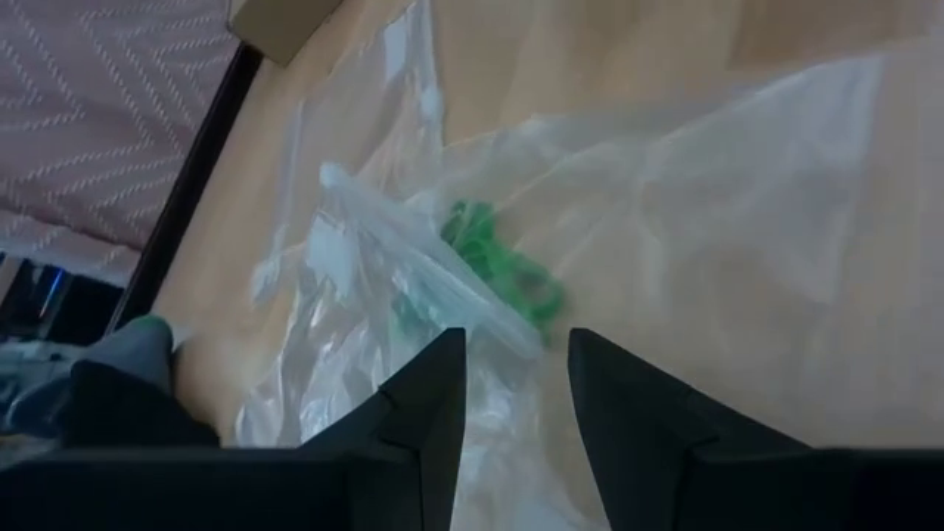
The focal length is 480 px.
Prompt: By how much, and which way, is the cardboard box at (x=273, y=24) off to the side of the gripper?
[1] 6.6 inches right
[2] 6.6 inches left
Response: [2]

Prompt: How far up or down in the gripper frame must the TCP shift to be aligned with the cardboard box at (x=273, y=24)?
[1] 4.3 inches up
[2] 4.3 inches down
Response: [1]

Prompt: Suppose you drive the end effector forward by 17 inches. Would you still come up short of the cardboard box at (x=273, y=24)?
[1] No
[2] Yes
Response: [1]

